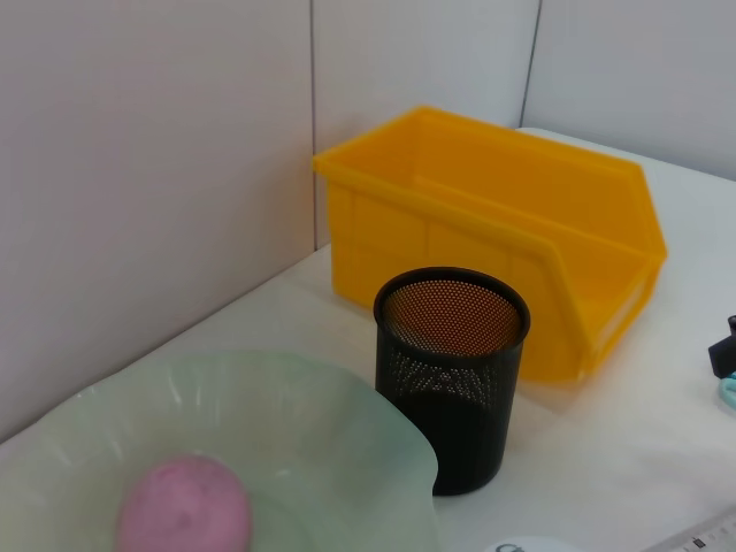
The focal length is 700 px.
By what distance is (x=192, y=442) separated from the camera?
0.401 m

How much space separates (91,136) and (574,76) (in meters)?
0.606

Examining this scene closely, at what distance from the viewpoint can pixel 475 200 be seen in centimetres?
56.9

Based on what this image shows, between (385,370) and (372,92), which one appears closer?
(385,370)

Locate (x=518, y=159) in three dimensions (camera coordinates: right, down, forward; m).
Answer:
(0.120, -0.091, 0.534)

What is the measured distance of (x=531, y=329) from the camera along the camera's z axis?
0.444 m

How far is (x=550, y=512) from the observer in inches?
15.50

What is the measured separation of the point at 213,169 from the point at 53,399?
18.0 cm

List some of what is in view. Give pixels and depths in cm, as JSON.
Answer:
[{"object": "yellow bin", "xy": [495, 230], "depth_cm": 41.7}, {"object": "pen holder", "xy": [451, 368], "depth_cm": 34.5}]

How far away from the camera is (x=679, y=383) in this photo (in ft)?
1.585

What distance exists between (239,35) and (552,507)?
347mm

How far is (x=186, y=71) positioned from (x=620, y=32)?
538mm

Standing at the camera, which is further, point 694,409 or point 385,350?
point 694,409

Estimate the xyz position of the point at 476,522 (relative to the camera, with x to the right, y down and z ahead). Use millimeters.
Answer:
(64, 134, 387)

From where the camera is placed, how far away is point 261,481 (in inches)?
15.77

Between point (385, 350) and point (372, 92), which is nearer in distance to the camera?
point (385, 350)

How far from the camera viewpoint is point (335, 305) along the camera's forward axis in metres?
0.551

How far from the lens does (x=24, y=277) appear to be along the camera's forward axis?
394mm
